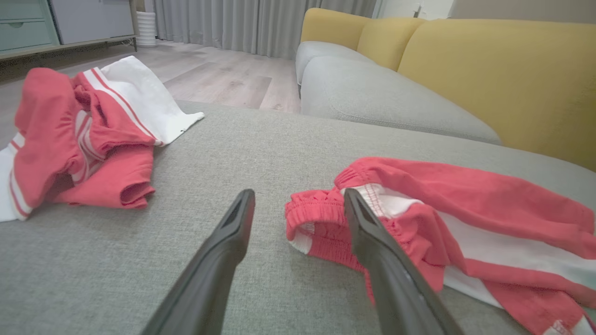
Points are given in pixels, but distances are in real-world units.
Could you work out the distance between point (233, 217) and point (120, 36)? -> The distance separating point (233, 217) and point (120, 36) is roughly 113.7 inches.
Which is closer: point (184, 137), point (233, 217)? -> Of point (184, 137) and point (233, 217), the lower depth value goes to point (233, 217).
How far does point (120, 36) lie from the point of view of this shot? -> The scene depth at point (120, 36) is 80.4 inches.
